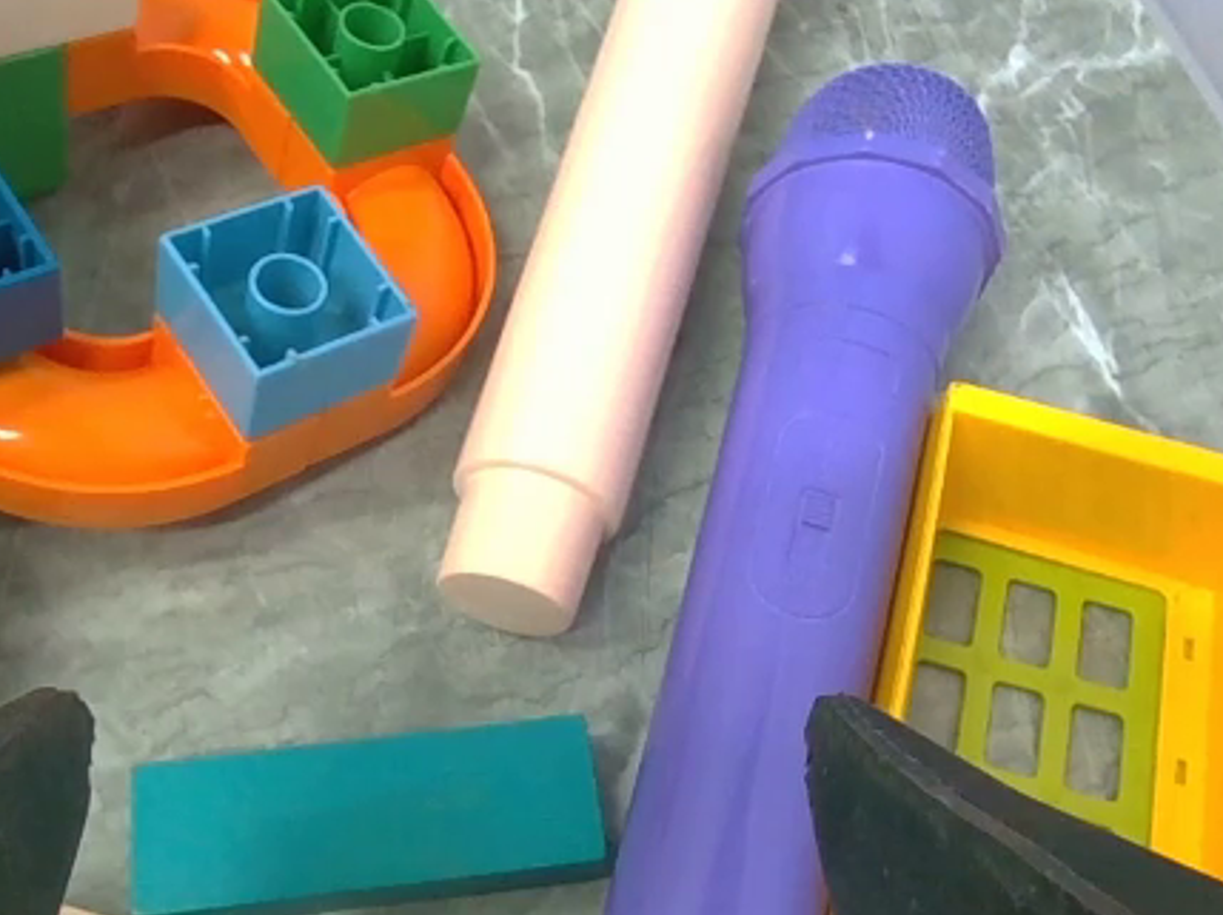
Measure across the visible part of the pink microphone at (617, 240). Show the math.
Actual size ~ 3.0 cm
Opposite edges: (542, 214), (693, 267)
Size in the image = sqrt((693 - 542)**2 + (267 - 214)**2) = 160 px
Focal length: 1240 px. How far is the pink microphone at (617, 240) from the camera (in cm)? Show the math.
Depth = focal length * actual size / size in the image = 1240 * 3.0 / 160 = 23.2 cm
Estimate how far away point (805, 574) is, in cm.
19.6
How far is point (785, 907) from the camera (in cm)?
17.5
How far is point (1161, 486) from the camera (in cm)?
21.0
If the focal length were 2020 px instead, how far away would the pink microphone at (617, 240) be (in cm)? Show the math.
Depth = focal length * actual size / size in the image = 2020 * 3.0 / 160 = 37.9 cm
